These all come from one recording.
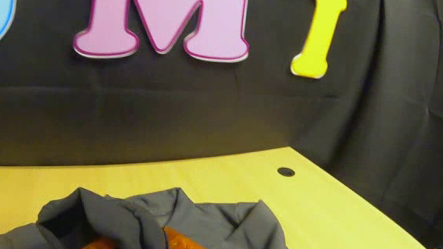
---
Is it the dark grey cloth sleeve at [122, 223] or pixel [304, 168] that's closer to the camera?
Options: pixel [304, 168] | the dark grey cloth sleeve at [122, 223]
the dark grey cloth sleeve at [122, 223]
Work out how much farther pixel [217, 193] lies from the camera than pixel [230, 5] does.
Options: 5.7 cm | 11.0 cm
11.0 cm
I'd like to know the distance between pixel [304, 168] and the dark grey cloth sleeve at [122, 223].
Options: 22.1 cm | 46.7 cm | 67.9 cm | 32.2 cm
67.9 cm
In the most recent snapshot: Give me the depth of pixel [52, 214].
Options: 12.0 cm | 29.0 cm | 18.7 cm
12.0 cm
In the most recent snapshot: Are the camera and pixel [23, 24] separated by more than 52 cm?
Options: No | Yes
No
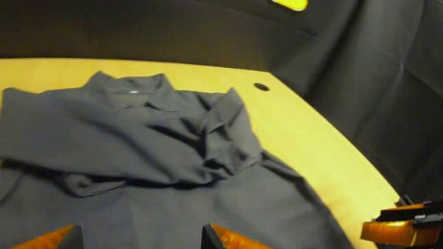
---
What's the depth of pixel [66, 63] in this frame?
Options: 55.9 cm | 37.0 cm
55.9 cm
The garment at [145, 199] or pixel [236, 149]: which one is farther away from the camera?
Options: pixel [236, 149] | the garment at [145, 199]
pixel [236, 149]
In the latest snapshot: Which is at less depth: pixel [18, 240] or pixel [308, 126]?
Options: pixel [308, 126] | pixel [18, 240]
pixel [18, 240]
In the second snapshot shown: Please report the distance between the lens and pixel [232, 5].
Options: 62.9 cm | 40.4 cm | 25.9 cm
62.9 cm
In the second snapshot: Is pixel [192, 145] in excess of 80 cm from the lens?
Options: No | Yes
No
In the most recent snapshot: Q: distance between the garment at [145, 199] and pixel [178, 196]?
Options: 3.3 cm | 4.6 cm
4.6 cm
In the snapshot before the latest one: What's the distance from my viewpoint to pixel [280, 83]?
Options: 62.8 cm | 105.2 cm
62.8 cm
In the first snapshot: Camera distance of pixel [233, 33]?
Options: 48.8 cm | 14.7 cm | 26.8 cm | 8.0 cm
48.8 cm
